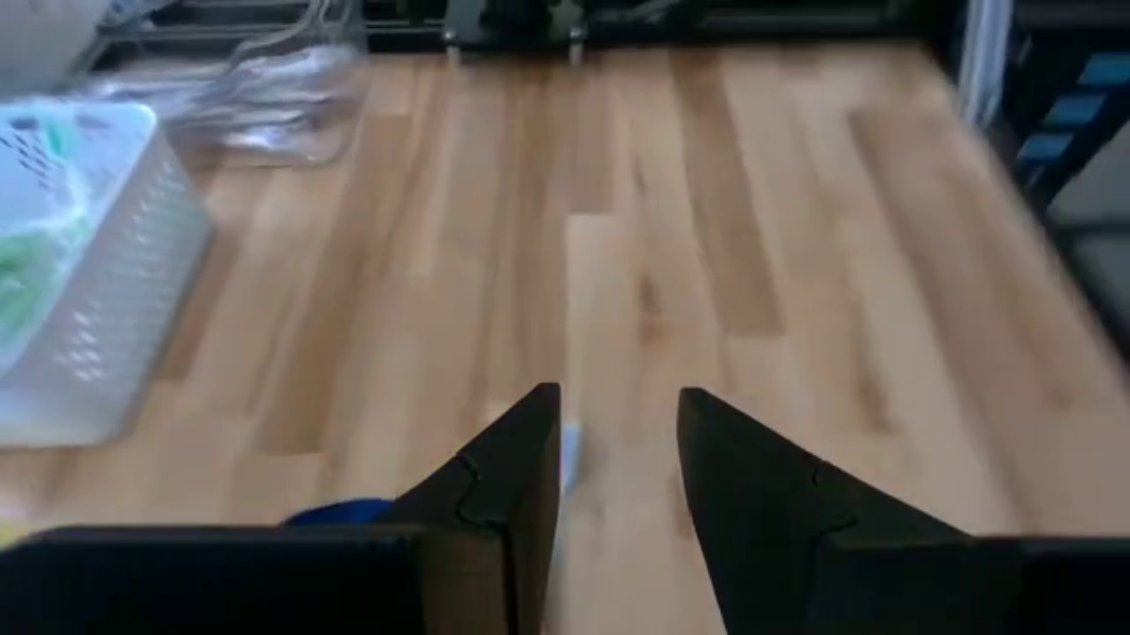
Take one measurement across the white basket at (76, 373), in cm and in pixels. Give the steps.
Actual size ≈ 20.0 cm
Opposite edges: (105, 104), (105, 440)
Apparent size = 440 - 104 = 336 px
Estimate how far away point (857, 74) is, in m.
0.487
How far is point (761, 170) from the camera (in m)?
0.424
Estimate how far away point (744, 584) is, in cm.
7.6
